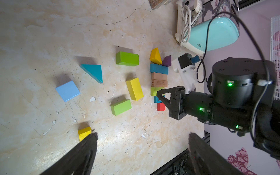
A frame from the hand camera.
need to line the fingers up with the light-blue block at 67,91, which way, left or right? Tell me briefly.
Left, I think.
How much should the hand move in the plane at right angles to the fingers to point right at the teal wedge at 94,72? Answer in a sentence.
It needs 0.104 m to the left and 0.011 m up.
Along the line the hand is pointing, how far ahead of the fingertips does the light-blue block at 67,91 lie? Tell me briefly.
The light-blue block at 67,91: 0.100 m.
